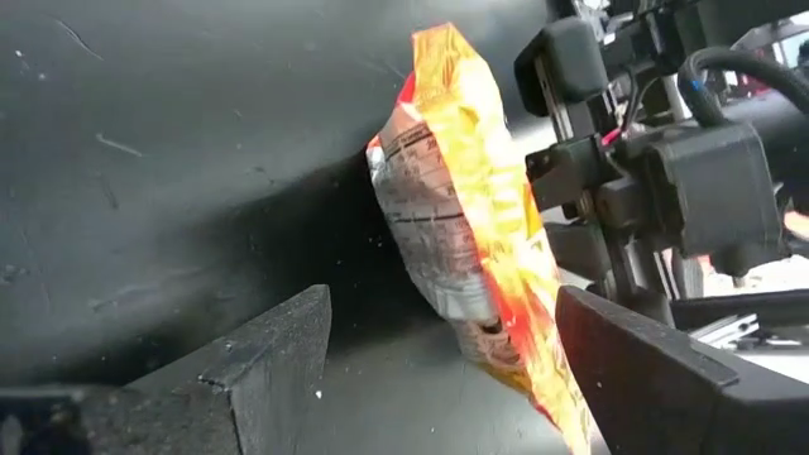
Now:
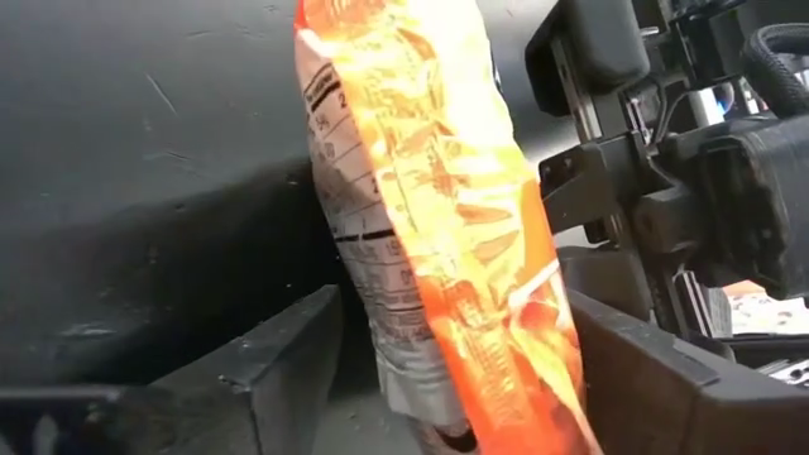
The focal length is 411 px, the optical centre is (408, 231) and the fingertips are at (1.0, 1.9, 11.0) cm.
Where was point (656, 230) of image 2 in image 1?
[611, 211]
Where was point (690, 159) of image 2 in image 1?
[635, 158]
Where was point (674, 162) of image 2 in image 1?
[625, 158]
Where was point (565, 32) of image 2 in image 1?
[545, 55]
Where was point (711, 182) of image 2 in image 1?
[650, 174]
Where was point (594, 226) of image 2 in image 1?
[569, 206]
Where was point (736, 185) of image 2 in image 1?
[662, 179]
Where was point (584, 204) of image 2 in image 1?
[559, 190]
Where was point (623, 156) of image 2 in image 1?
[588, 153]
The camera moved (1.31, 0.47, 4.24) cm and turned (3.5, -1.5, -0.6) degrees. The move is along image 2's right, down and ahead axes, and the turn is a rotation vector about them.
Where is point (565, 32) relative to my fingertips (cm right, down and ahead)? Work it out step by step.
Match in image 1: (545, 55)
Lens distortion: small
Corrected for the turn = (545, 55) rotated by (-3.5, 1.5, 0.6) degrees = (555, 84)
Parallax in y = 84 - 32 = 52 px
Pixels from centre = 84 - 231 = -147 px
Depth = (focal length × move down - pixels from centre × move ahead) / parallax = (411 × 0.47 - (-147) × 4.24) / 52 = (193.17 - (-623.28)) / 52 = 816.45 / 52 = 15.7 cm
Right of the camera = (x - centre x) × depth / focal length = (565 - 408) × 15.7 / 411 = 6.0 cm
Down from the camera = (y - centre y) × depth / focal length = (32 - 231) × 15.7 / 411 = -7.6 cm
From the fingertips = (right, down, depth) - fingertips = (6.0, -7.6, 15.7) - (1.0, 1.9, 11.0) = (5.0, -9.5, 4.7) cm
Between the fingers? no
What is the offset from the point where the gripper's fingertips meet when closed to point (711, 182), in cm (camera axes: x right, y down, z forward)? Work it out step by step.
Match in image 1: (650, 174)
Lens distortion: small
Corrected for the turn = (650, 174) rotated by (-3.5, 1.5, 0.6) degrees = (664, 201)
Parallax in x = 664 - 711 = -47 px
Pixels from centre = 664 - 408 = 256 px
Depth = (focal length × move right - pixels from centre × move ahead) / parallax = (411 × 1.31 - 256 × 4.24) / (-47) = (538.41 - 1085.44) / (-47) = -547.03 / (-47) = 11.6 cm
Right of the camera = (x - centre x) × depth / focal length = (711 - 408) × 11.6 / 411 = 8.6 cm
Down from the camera = (y - centre y) × depth / focal length = (182 - 231) × 11.6 / 411 = -1.4 cm
From the fingertips = (right, down, depth) - fingertips = (8.6, -1.4, 11.6) - (1.0, 1.9, 11.0) = (7.6, -3.3, 0.6) cm
Between the fingers? no
